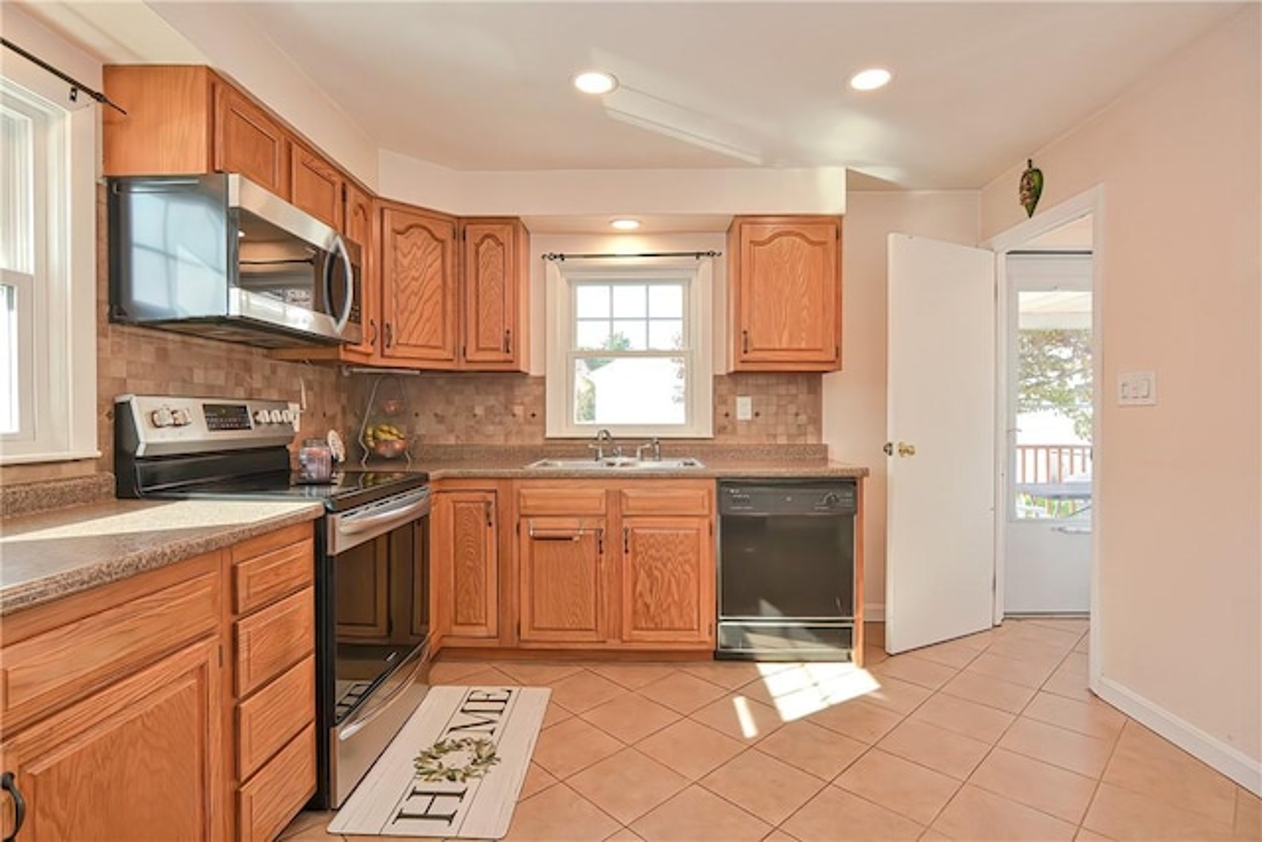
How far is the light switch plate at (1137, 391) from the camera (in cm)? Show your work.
Edges: (1117, 388), (1156, 388)
Real size ≈ 14.5 cm
Apparent size = 1156 - 1117 = 39 px
Focal length ≈ 600 px
Depth = focal length · real size / apparent size = 600 · 14.5 / 39 = 223.1 cm
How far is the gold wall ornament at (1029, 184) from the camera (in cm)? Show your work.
Edges: (1033, 160), (1026, 214)
Real size ≈ 26.3 cm
Apparent size = √((1033 - 1026)² + (214 - 160)²) = 54 px
Depth = focal length · real size / apparent size = 600 · 26.3 / 54 = 292.2 cm
